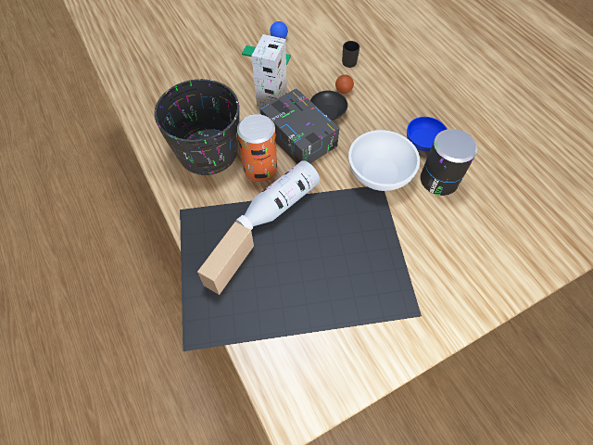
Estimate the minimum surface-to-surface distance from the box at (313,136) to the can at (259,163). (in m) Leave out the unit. 0.03
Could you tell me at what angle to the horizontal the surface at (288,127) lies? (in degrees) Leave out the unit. 1
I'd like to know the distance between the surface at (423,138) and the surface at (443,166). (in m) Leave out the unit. 0.15
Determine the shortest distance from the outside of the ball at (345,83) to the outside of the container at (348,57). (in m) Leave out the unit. 0.05
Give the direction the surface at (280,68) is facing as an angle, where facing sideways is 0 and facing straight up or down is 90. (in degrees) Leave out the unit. 0
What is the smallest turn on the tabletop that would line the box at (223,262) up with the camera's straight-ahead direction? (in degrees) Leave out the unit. 30
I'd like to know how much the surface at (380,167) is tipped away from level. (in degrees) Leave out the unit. 0
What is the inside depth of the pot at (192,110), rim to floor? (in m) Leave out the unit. 0.12
